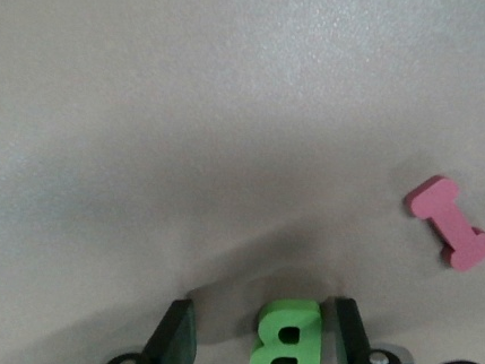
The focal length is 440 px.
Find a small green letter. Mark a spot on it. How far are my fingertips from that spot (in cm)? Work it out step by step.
Where the fingertips would meet: at (264, 319), depth ≈ 16.4 cm
Small green letter: at (286, 353), depth ≈ 15.0 cm
Ahead = object depth − fingertip depth = 15.0 − 16.4 = -1.4 cm
Right of the fingertips ≈ 0.9 cm
Down from the fingertips ≈ 0.7 cm
Total distance = √(ahead² + right² + down²) = √((-1.4)² + 0.9² + 0.7²) = 1.8 cm
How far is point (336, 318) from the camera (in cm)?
14.3
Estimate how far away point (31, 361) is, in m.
0.157
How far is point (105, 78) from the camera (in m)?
0.145
